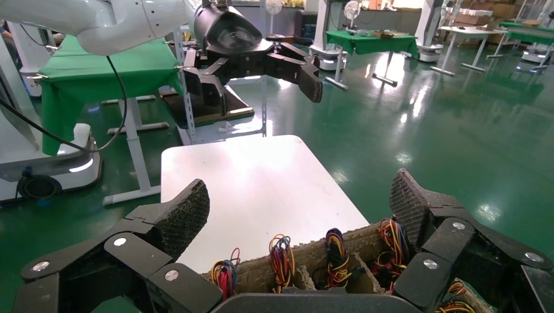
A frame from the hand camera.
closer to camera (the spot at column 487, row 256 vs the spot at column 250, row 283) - The spot at column 487, row 256
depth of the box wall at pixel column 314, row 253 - 0.317 meters
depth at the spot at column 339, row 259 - 0.309 meters
